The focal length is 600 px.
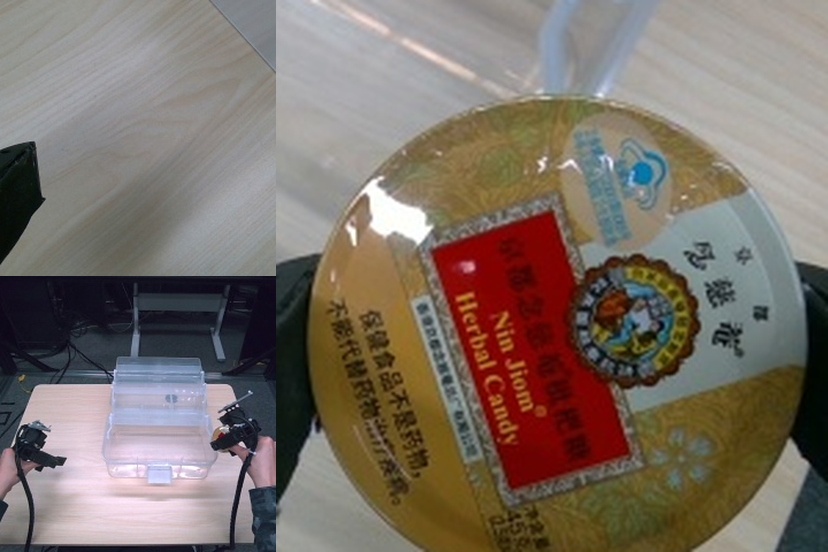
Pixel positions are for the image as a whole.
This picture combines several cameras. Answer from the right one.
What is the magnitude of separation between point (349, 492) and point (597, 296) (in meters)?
0.191

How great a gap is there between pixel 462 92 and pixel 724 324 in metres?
0.200

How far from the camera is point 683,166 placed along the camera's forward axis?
0.081 m

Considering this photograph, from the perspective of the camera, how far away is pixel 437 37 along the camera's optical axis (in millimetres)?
253

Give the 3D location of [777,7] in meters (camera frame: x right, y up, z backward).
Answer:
(0.104, 0.125, -0.286)

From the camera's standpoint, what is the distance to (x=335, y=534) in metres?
0.228

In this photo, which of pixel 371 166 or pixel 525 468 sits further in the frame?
pixel 371 166

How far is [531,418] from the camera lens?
79 mm

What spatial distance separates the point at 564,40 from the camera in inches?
10.41

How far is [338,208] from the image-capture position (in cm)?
23.8

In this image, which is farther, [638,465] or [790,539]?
[790,539]

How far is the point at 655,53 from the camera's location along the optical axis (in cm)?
27.2

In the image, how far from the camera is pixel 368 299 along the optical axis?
7.7 cm

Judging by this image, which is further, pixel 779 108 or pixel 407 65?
pixel 779 108

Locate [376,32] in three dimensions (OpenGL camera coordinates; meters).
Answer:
(-0.075, 0.105, -0.248)

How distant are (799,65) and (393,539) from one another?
0.271m

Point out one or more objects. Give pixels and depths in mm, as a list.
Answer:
- round candy tin [555,327]: 79 mm

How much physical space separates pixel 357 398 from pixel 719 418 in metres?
0.048
